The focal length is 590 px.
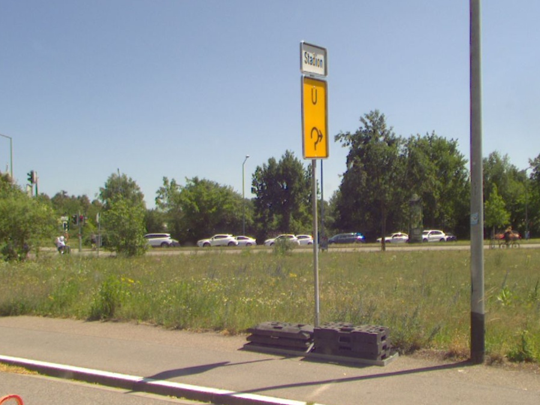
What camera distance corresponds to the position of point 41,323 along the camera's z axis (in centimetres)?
960

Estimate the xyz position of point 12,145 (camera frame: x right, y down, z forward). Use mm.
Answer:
(-22209, -4699, 51537)

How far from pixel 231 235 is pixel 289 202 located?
34.3 ft

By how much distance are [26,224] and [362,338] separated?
24268 millimetres

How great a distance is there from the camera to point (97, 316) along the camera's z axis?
990 centimetres

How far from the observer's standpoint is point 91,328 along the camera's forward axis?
907 cm

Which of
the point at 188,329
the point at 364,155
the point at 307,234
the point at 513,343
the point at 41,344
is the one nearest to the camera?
the point at 513,343

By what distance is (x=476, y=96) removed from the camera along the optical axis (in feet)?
21.0

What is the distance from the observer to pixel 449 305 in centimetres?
1100

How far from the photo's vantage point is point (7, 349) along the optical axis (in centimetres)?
766

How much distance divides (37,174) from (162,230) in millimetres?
30001

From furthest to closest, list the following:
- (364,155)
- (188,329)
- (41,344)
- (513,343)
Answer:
(364,155)
(188,329)
(41,344)
(513,343)

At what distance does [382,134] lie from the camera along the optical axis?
46.7 metres

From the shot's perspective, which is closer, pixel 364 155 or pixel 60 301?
pixel 60 301

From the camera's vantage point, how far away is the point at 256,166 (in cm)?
7119

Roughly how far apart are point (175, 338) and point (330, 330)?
2.51 m

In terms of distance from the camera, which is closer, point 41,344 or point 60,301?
point 41,344

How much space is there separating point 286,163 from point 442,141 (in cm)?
1999

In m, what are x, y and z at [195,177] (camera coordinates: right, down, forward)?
(-8.53, -2.69, 67.61)

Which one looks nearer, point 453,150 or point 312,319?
point 312,319

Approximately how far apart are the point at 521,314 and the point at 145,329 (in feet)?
19.7

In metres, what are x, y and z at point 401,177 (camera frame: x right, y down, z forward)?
(10.01, -1.79, 44.83)

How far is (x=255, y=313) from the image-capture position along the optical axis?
29.7 ft
